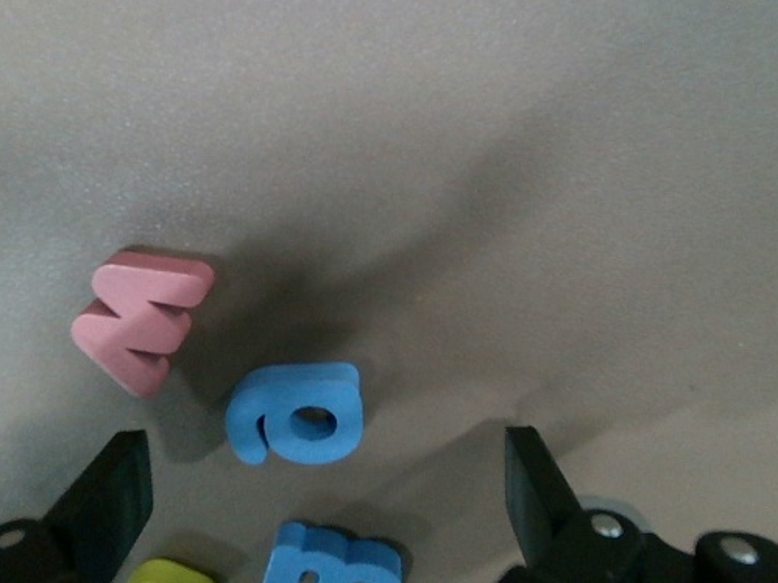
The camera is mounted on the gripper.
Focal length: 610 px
Question: If a strip of tape covers one side edge of the picture far enough to hide the pink letter at (137, 323) but not the blue letter at (276, 401), which edge is it on: right or left?
Answer: Left

Question: If the blue letter at (276, 401) and the pink letter at (137, 323) swapped places, on which side of the blue letter at (276, 401) would the pink letter at (137, 323) then be in the image, left or right?
Answer: Right

